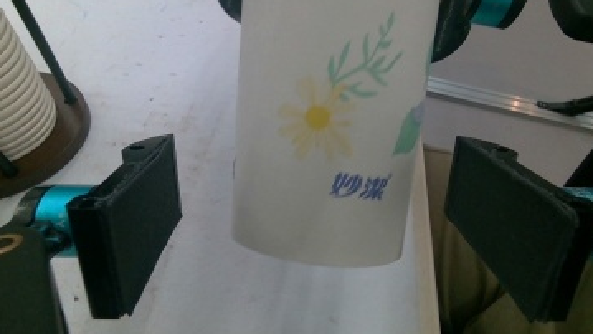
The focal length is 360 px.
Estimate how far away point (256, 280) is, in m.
0.197
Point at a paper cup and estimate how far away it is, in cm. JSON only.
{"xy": [341, 9], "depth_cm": 8.8}
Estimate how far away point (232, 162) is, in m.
0.246
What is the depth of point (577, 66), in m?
1.437
